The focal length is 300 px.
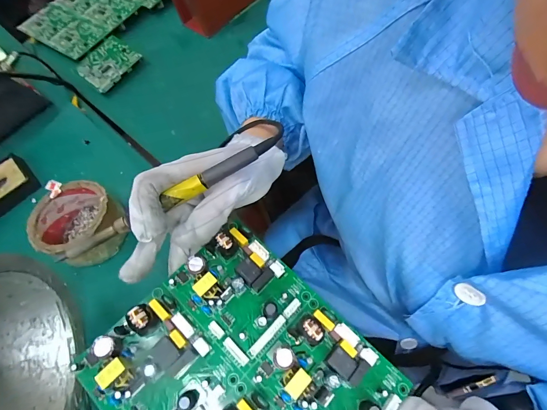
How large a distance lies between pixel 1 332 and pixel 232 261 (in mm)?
219

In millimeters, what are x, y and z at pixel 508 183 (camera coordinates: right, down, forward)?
(132, -12, 170)

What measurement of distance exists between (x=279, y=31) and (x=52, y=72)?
0.448 m

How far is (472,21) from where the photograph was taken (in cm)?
15.8

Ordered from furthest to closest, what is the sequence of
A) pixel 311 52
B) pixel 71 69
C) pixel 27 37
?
pixel 27 37 → pixel 71 69 → pixel 311 52

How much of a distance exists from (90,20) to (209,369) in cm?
66.9

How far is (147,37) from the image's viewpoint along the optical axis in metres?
0.551

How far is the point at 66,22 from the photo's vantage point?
0.585 metres

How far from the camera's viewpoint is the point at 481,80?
16.3 cm

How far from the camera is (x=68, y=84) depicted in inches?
20.20

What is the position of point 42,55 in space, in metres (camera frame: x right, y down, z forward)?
(-0.429, -0.279, 0.563)

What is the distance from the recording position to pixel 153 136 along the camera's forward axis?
459 millimetres

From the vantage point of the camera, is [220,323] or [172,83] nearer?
[220,323]

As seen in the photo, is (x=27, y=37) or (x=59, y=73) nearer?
(x=59, y=73)

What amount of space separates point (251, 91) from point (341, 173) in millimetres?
132

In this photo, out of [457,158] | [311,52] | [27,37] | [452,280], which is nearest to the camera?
[457,158]

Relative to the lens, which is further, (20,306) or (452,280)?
(20,306)

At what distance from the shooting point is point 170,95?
496 millimetres

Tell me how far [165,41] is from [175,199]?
447mm

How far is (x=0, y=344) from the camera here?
0.273m

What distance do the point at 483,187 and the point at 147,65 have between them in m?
0.543

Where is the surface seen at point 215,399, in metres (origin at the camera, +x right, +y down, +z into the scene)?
(-0.041, 0.139, 0.216)

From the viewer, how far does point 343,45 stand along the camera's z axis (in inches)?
8.89
